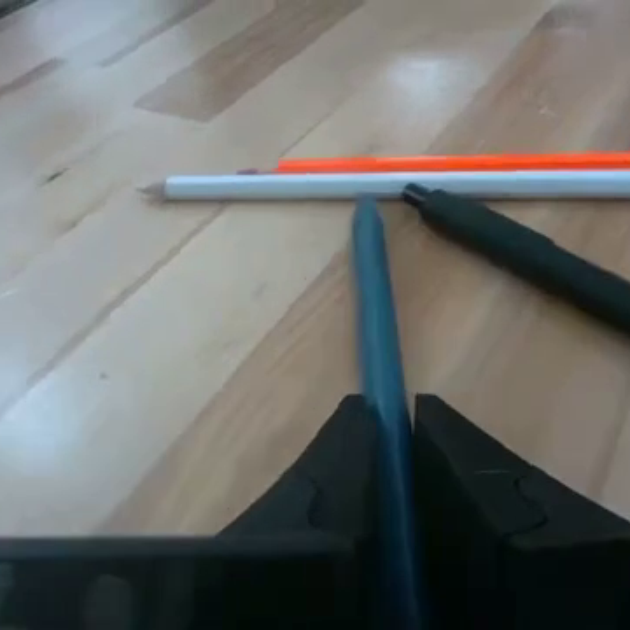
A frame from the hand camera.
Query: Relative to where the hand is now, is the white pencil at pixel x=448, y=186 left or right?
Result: Right
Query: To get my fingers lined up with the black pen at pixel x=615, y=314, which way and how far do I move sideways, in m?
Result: 0.049 m to the right
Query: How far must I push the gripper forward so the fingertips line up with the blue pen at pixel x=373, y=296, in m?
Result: Roughly 0.032 m
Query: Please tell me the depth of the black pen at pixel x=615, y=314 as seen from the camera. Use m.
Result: Roughly 0.121 m
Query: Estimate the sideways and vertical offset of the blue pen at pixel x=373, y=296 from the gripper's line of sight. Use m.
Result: 0.002 m to the left / 0.013 m up
